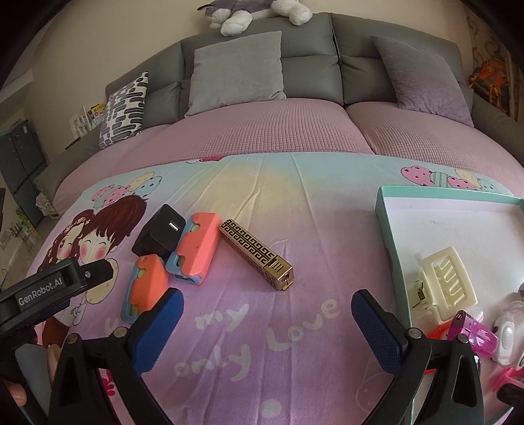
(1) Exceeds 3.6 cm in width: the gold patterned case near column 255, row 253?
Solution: no
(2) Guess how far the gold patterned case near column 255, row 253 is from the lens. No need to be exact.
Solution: I'd estimate 15 cm.
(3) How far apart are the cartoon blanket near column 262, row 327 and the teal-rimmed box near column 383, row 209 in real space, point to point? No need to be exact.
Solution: Close to 13 cm.
